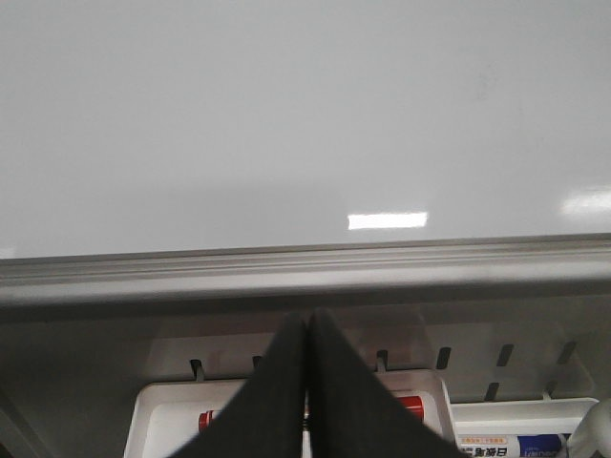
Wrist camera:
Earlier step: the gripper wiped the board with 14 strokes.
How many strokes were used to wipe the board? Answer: The board was wiped with 14 strokes.
What's the z-distance of the ledge near (305, 268) from the camera in cm? Round it. Answer: Looks like 20 cm.
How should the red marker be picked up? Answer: Grip it gently around its middle.
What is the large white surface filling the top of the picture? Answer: It looks like a whiteboard.
Compute the depth of the white tray near (153, 420) in camera coordinates. Give it in cm. Round it. Answer: The depth is 31 cm.
Say the depth of point (474, 426). Give it in cm. Round it. Answer: It's 35 cm away.
Where along the depth axis is point (201, 228), counting from the camera in cm? Round it. Answer: I'd estimate 20 cm.
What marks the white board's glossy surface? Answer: It has bright, glare-like reflections of light near its lower edge.
